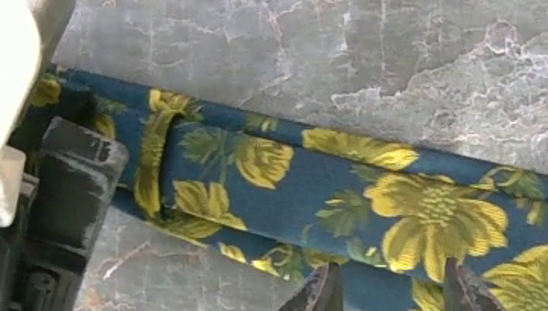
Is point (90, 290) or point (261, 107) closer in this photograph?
point (261, 107)

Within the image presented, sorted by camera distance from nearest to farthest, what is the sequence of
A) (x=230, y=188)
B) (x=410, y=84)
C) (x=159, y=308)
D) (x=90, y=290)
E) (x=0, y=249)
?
(x=0, y=249) → (x=410, y=84) → (x=230, y=188) → (x=159, y=308) → (x=90, y=290)

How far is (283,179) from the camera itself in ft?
0.761

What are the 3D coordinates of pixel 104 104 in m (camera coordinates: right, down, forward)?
(-0.066, -0.020, 0.284)

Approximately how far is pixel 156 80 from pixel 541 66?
0.166 metres

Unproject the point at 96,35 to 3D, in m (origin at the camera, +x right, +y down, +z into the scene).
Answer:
(-0.077, -0.053, 0.322)

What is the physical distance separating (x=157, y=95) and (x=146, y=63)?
28 millimetres

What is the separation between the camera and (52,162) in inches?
7.70

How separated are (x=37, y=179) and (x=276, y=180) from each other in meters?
0.075

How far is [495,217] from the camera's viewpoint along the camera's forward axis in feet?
0.617

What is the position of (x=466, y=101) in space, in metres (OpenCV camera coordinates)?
(0.063, -0.018, 0.210)

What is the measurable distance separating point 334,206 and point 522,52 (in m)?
0.079

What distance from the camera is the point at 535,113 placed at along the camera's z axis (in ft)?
0.641

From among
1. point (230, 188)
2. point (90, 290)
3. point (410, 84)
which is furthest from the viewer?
point (90, 290)

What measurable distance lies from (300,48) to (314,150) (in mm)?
44

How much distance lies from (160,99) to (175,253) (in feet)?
0.207

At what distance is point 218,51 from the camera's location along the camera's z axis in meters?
0.277

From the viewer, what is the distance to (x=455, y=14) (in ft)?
0.705

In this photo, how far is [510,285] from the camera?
0.594ft

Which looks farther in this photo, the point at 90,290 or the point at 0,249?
the point at 90,290

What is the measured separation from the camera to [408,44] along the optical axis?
0.224 metres

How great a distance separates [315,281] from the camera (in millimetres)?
133
